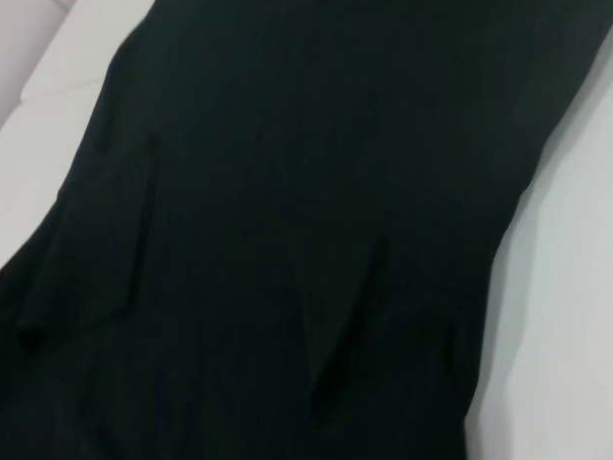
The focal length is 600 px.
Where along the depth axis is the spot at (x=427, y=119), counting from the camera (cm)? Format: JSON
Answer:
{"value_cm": 33.1}
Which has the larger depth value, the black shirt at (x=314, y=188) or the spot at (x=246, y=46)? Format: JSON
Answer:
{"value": "spot at (x=246, y=46)"}
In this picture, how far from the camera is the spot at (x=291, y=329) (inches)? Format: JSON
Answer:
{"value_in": 12.5}
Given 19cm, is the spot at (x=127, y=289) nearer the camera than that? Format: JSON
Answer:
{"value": false}
